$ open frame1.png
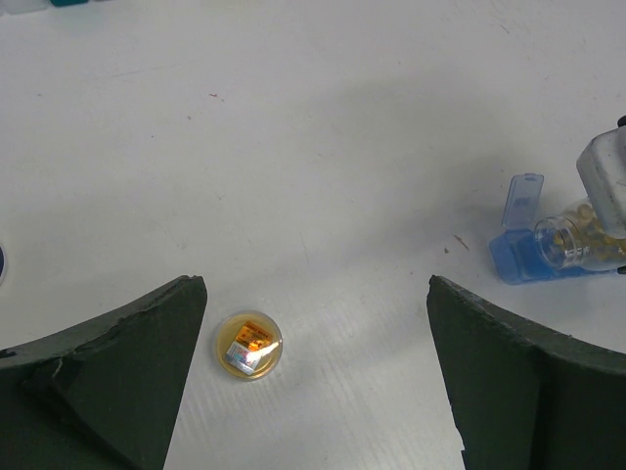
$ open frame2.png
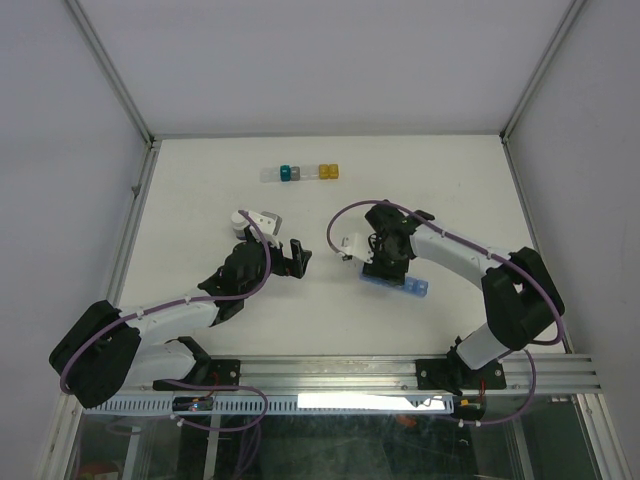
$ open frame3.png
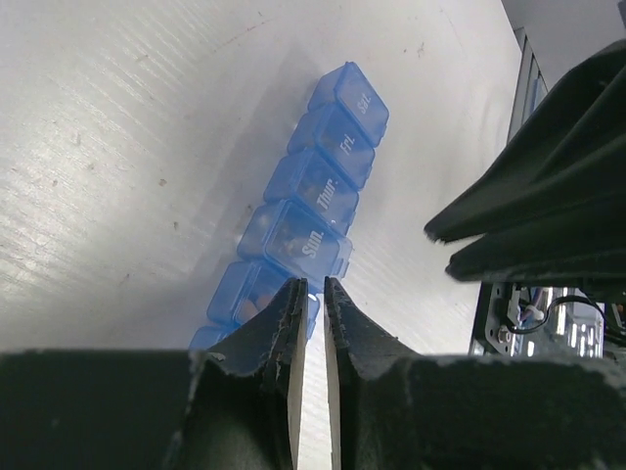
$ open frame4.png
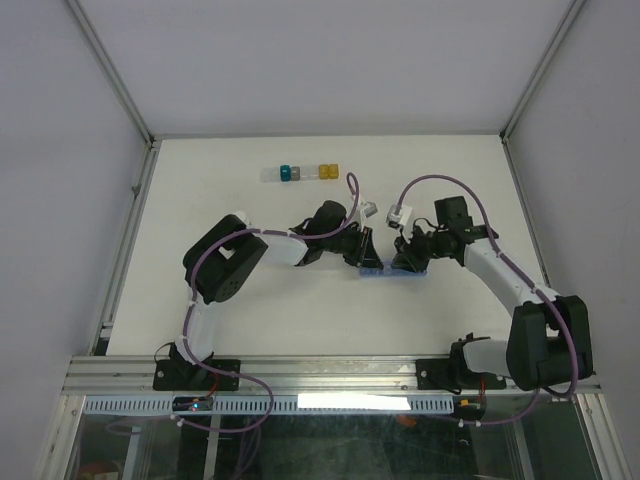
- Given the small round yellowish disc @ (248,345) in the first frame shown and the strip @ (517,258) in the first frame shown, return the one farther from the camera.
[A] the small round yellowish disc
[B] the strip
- [B]
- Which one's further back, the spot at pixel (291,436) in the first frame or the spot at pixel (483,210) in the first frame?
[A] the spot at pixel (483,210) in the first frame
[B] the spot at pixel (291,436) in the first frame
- [A]
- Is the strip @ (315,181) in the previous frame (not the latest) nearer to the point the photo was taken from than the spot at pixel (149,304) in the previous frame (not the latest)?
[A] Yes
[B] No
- [B]
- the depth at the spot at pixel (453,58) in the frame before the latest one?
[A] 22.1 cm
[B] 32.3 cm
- [B]
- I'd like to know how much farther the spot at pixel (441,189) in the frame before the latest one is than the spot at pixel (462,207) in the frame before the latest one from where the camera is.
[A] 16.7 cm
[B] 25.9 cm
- [A]
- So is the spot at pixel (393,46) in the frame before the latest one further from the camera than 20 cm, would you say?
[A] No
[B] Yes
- [B]
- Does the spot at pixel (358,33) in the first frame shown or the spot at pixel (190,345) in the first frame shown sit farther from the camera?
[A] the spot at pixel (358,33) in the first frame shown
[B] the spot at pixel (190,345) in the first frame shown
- [A]
